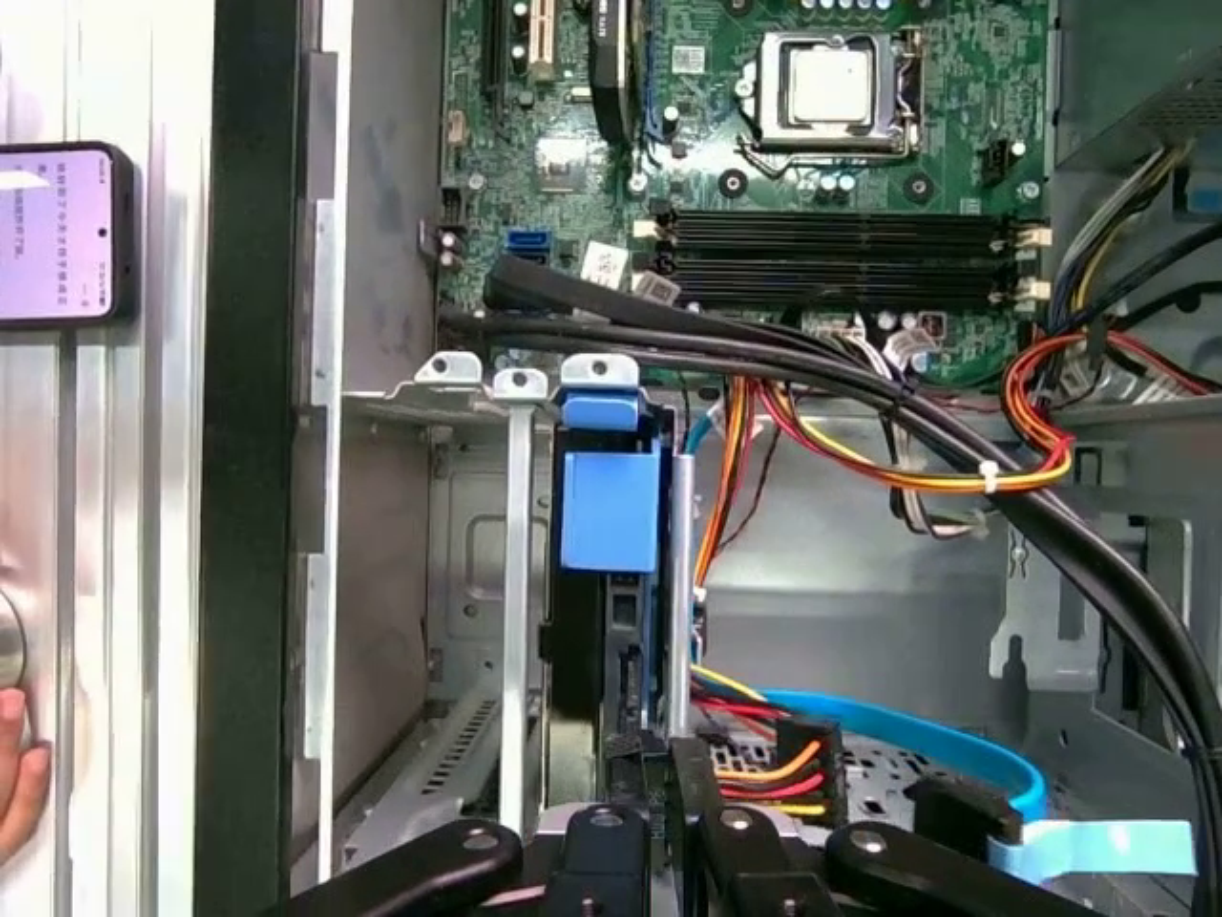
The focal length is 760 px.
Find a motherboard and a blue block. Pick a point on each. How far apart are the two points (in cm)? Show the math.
Motherboard: pixel (816, 167), depth ≈ 30.3 cm
Blue block: pixel (608, 514), depth ≈ 16.8 cm
Difference across the image ≈ 15.6 cm
Depth difference = 30.3 - 16.8 = 13.5 cm
Straight-line distance = sqrt(difference across the image^2 + depth difference^2) = sqrt(15.6^2 + 13.5^2) = 20.6 cm
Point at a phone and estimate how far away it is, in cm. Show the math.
Position in the image: (65, 191)
Edge pixels: (68, 144), (68, 325)
Apparent span = 325 - 144 = 181 px
Physical span ≈ 7.8 cm
Distance = focal length * physical span / apparent span = 760 * 7.8 / 181 = 32.8 cm
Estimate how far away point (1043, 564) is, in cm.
25.9
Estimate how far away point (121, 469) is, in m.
0.336
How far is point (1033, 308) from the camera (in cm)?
30.0
